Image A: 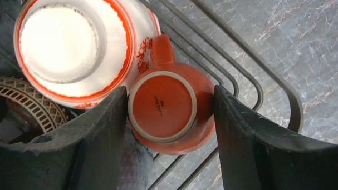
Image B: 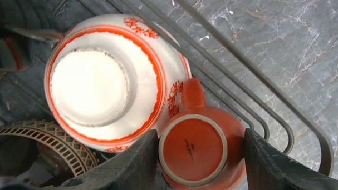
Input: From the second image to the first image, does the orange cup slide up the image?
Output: Yes.
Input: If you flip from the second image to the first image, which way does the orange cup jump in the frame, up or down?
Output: Up.
